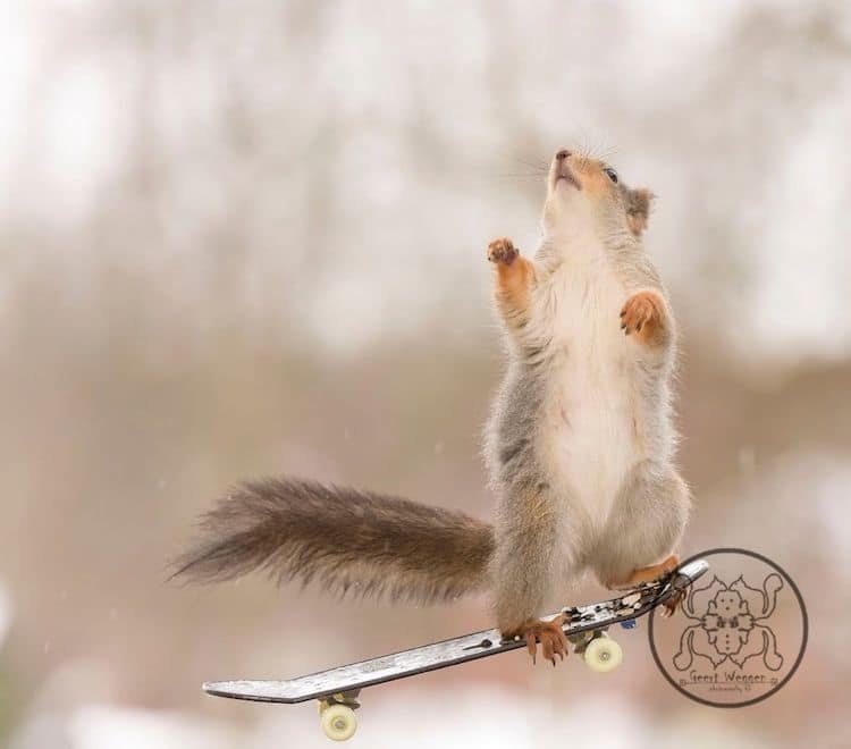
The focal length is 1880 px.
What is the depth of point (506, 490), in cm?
91.9
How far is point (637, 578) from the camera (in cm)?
94.4
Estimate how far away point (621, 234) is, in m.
0.927
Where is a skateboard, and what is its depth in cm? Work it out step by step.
Position in the image: (462, 651)
Edge pixels: (207, 692), (707, 566)
Size in the image = sqrt((707 - 207)^2 + (692 - 566)^2) = 516 px
Actual size: about 25.4 cm
Depth = focal length * actual size / size in the image = 1880 * 25.4 / 516 = 92.5 cm
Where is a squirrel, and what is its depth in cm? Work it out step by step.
Position in the image: (533, 444)
Edge pixels: (343, 594), (665, 294)
Size in the image = sqrt((665 - 343)^2 + (594 - 294)^2) = 440 px
Actual size: about 21.6 cm
Depth = focal length * actual size / size in the image = 1880 * 21.6 / 440 = 92.3 cm
